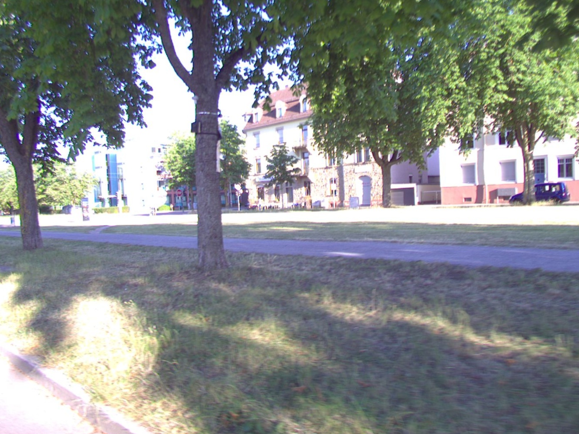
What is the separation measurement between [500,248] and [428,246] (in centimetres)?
151

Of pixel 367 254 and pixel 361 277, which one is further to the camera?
pixel 367 254

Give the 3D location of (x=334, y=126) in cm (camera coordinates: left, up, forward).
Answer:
(-336, 653, 3219)

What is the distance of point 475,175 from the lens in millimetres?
41348

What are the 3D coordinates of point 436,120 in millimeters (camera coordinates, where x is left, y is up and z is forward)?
(-8029, 5155, 23611)

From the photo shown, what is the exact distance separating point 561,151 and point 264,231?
30602 millimetres

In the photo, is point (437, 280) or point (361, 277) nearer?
point (437, 280)

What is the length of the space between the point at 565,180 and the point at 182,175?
3827cm

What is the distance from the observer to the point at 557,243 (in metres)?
9.27

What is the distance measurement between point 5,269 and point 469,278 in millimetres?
10934

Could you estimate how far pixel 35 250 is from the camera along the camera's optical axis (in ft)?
45.6

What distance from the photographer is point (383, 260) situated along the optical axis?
7707mm

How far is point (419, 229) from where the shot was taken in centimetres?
1543

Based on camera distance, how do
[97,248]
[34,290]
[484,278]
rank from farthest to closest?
[97,248] > [34,290] > [484,278]

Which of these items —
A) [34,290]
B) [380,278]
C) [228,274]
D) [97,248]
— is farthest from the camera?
[97,248]

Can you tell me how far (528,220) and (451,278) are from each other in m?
14.6

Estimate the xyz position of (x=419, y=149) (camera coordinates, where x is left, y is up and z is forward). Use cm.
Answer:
(-962, 484, 3193)

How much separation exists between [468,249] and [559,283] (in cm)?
330

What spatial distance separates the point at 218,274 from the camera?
7.26 m

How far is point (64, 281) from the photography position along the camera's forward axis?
8439 millimetres

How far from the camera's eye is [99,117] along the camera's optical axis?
7824 mm

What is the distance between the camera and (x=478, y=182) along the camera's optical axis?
4103cm

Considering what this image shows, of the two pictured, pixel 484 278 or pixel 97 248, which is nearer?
pixel 484 278
